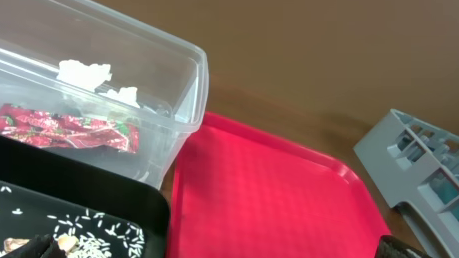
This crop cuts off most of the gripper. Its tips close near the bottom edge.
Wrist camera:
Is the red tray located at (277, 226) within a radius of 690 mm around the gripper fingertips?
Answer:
yep
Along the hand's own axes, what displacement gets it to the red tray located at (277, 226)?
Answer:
right 66 mm, then down 178 mm, then forward 213 mm
